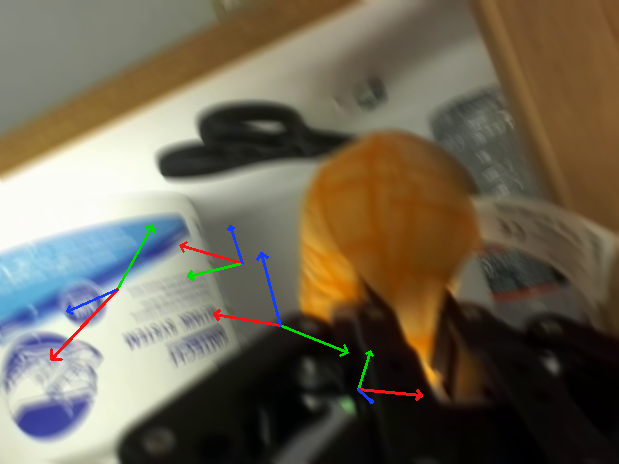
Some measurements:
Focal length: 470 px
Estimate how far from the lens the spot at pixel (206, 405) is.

0.092 meters

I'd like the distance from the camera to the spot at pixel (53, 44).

0.624 meters

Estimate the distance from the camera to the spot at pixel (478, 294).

0.432 meters

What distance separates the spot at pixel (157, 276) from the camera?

0.291 meters

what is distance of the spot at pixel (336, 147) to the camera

0.305 meters

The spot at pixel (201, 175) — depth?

0.267 meters

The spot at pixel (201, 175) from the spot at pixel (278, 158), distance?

0.048 meters

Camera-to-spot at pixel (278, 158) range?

0.285 meters

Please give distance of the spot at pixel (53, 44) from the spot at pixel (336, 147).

0.516 meters

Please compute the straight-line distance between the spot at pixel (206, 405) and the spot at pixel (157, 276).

0.212 meters

